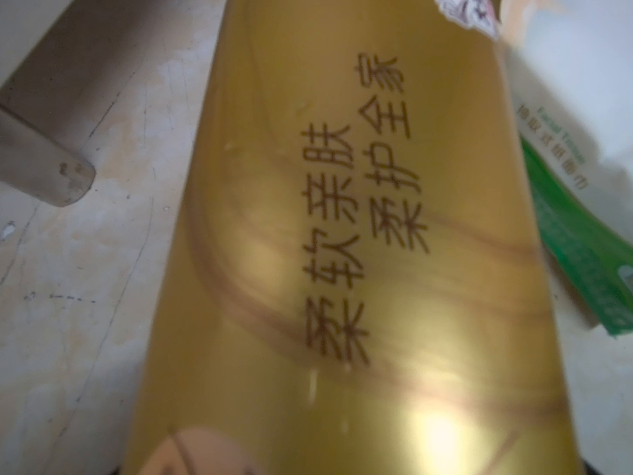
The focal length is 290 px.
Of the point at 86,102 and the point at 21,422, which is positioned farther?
the point at 86,102

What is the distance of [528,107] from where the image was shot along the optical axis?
93mm

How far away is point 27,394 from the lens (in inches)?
5.11

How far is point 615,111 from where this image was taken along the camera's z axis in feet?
0.246

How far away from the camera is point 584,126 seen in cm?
7.9

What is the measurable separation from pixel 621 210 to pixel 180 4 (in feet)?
0.807

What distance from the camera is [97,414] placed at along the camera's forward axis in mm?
124

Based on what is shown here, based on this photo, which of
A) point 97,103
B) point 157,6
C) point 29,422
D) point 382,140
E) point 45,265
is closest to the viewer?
point 382,140

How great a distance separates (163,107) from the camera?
0.551 ft

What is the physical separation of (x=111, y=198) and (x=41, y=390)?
0.078m

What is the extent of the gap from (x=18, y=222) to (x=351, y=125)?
0.560ft

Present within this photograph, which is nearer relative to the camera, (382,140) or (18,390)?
(382,140)

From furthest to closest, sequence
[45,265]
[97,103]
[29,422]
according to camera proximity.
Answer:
[97,103] → [45,265] → [29,422]

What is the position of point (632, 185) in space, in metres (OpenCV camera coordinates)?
(0.090, -0.014, 0.072)

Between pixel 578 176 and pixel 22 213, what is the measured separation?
235mm

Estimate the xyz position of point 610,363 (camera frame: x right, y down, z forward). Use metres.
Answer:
(0.116, 0.047, 0.102)

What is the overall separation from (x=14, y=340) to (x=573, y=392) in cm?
22.6

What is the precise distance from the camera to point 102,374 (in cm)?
12.8

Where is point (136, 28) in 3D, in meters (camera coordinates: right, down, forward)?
(-0.106, -0.117, 0.190)

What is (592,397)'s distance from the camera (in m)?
0.099

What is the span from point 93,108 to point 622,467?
0.281m

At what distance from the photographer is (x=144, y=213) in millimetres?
149

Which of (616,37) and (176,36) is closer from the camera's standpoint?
(616,37)
